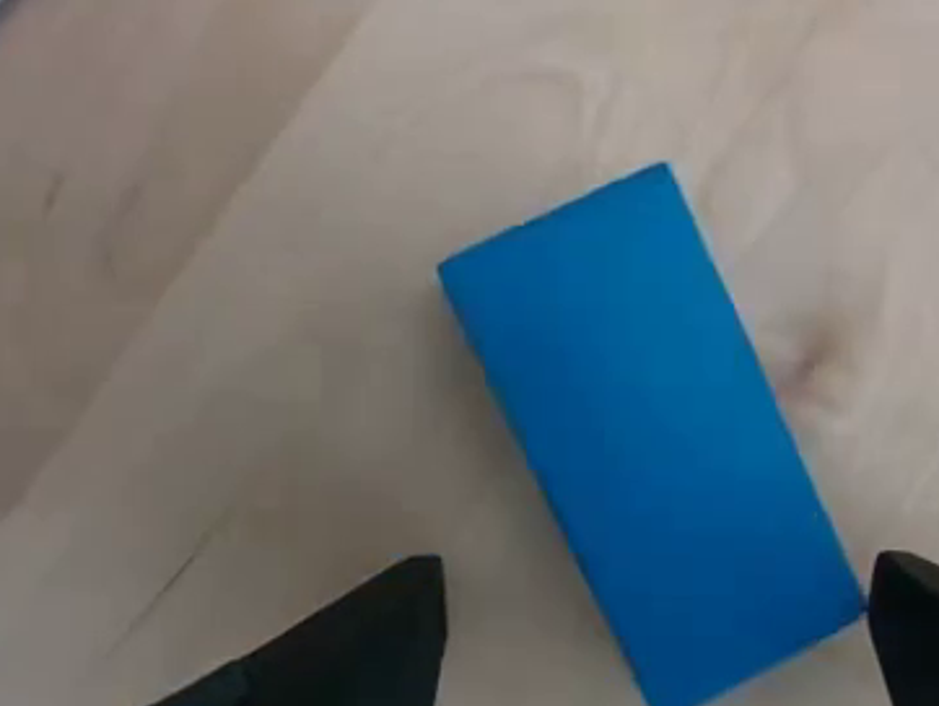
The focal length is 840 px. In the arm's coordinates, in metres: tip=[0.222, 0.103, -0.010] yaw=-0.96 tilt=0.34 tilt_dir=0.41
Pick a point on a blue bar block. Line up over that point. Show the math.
Blue bar block: pixel (644, 439)
Spot straight below the gripper: (650, 586)
Offset right in the image ≈ -0.003 m
Offset up in the image ≈ 0.019 m
Image right, in the arm's axes = (cos(yaw), sin(yaw)) = (cos(-0.96), sin(-0.96)) = (0.574, -0.819)
Image up, in the arm's axes = (-sin(yaw), cos(yaw)) = (0.819, 0.574)
Move = offset right × image right + offset up × image up = -0.003 × (0.574, -0.819) + 0.019 × (0.819, 0.574) = (0.014, 0.013) m
New position = tip + move = (0.222, 0.103) + (0.014, 0.013) = (0.236, 0.116) m
Distance to move = √(0.014² + 0.013²) = 0.019 m
Lined up before the move (within 0.02 m)? 0.019 < 0.02, so yes
